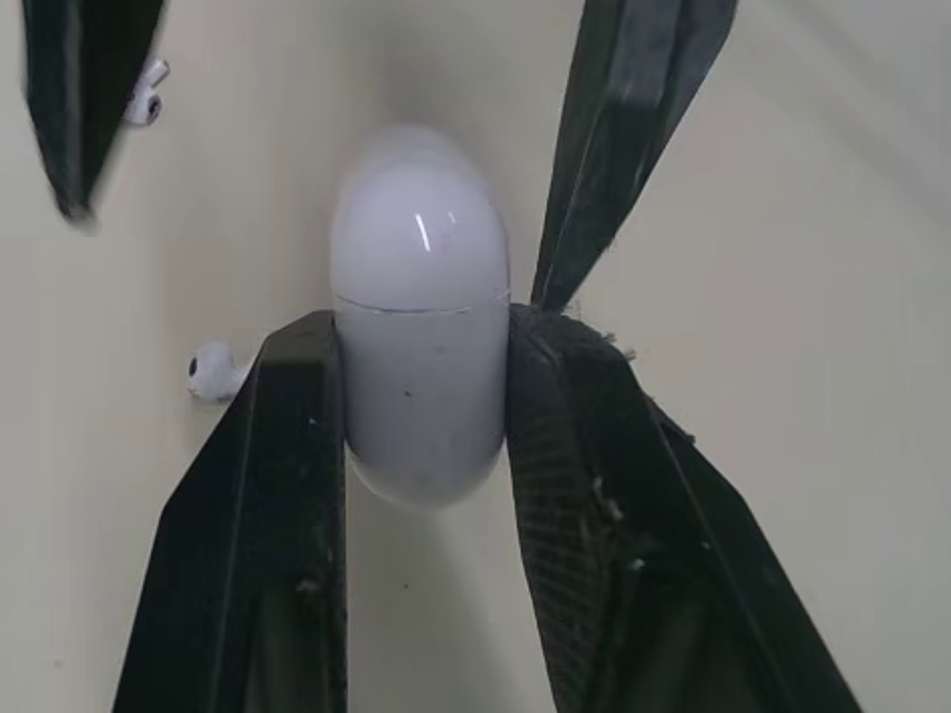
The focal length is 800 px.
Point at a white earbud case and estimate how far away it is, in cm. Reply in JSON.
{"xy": [417, 330], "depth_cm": 7.8}
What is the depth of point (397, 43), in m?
0.280
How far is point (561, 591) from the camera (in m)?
0.068
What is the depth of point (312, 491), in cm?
6.7
